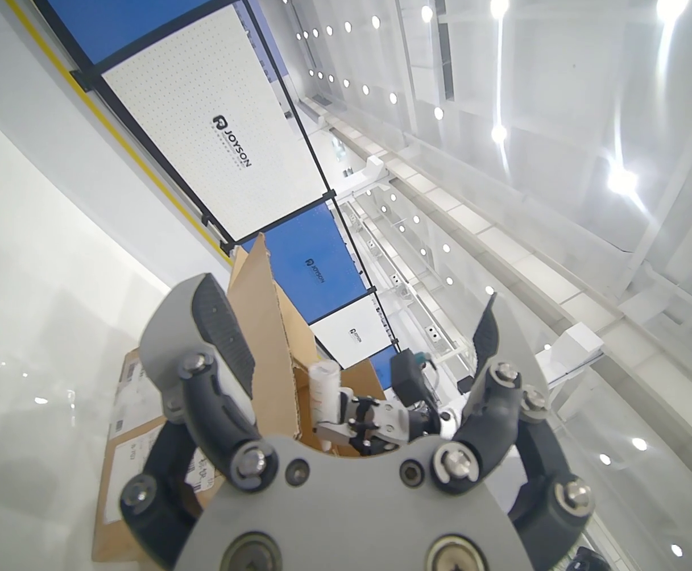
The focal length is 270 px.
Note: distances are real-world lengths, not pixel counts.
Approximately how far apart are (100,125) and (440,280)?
7410mm

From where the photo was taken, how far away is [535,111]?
420.3 centimetres

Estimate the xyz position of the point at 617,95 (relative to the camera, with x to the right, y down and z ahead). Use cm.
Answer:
(362.4, -254.7, 310.9)

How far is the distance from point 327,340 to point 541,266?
440.8cm

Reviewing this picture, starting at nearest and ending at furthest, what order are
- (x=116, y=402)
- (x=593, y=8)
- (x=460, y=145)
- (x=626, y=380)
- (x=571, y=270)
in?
(x=116, y=402) → (x=593, y=8) → (x=626, y=380) → (x=571, y=270) → (x=460, y=145)

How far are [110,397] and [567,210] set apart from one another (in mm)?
6175

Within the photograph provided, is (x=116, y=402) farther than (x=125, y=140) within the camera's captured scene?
No

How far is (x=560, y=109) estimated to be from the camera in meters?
3.848

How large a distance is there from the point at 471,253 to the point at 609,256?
2.596 m

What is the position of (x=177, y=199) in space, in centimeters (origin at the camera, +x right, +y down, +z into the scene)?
(-135.0, -69.0, 215.6)

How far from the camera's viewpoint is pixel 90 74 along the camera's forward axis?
1.622 m

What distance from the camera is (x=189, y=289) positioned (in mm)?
98

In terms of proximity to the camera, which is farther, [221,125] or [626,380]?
[626,380]

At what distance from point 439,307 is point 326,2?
27.601 ft

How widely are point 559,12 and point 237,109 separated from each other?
4618mm

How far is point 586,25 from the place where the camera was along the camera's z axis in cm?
297.2

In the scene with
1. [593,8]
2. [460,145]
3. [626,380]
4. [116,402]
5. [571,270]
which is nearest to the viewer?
[116,402]

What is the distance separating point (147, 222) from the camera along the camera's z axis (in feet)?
5.594

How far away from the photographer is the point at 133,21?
152.2 cm

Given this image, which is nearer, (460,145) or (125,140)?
(125,140)

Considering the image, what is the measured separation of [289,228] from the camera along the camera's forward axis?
2.674m

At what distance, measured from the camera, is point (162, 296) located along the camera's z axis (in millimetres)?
499

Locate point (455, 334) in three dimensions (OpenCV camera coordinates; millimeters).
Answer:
(2824, 1260, 6938)
